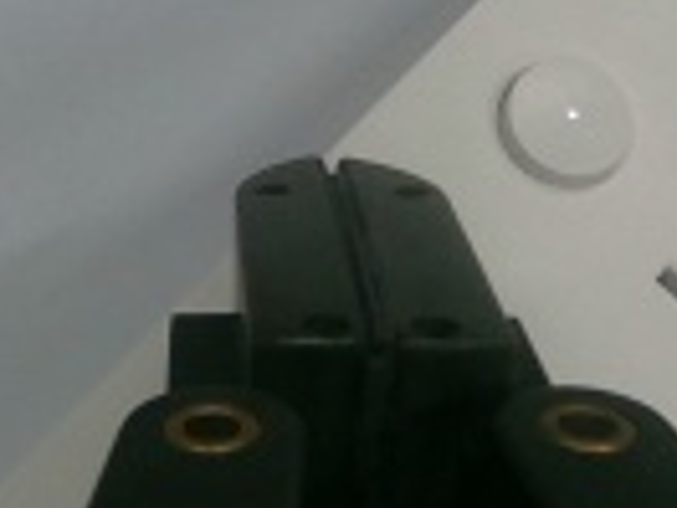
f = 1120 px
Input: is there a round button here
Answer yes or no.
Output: yes
